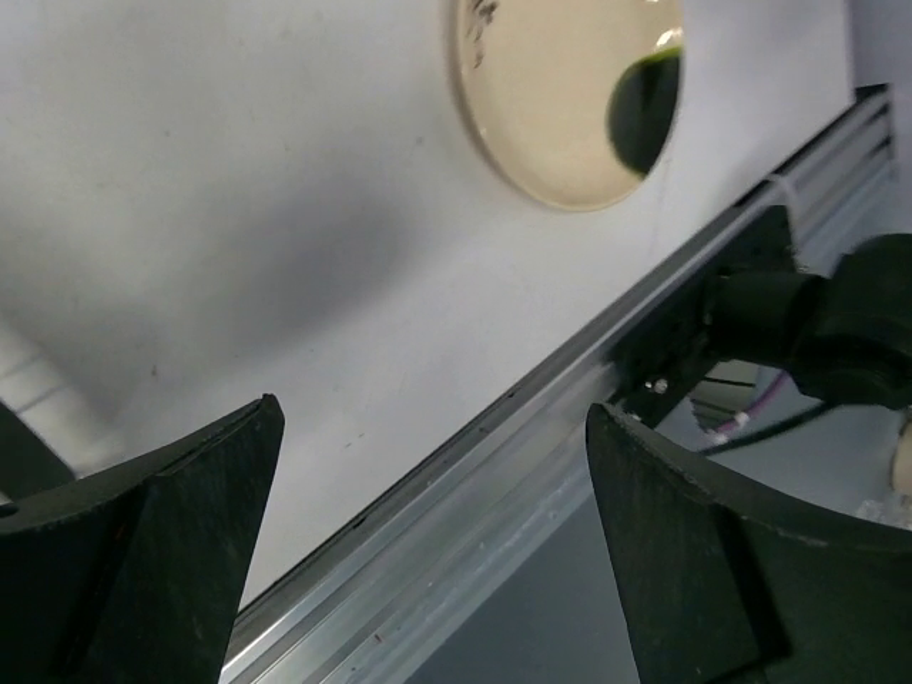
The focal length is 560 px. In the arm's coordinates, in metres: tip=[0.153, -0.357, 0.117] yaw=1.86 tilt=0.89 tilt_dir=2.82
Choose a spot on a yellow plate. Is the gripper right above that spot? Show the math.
Yellow plate: at (543, 64)
Where the gripper would land: (295, 347)
Error right in the image ≈ 0.129 m
Error up in the image ≈ 0.132 m
Image right, in the arm's axes = (cos(yaw), sin(yaw)) = (cos(1.86), sin(1.86)) = (-0.285, 0.958)
Image up, in the arm's axes = (-sin(yaw), cos(yaw)) = (-0.958, -0.285)
Move = error right × image right + error up × image up = 0.129 × (-0.285, 0.958) + 0.132 × (-0.958, -0.285) = (-0.163, 0.086) m
New position = tip + move = (0.153, -0.357) + (-0.163, 0.086) = (-0.010, -0.271) m
Length of the move = √((-0.163)² + 0.086²) = 0.184 m
Lined up (within 0.02 m)? 0.184 ≥ 0.02, so no
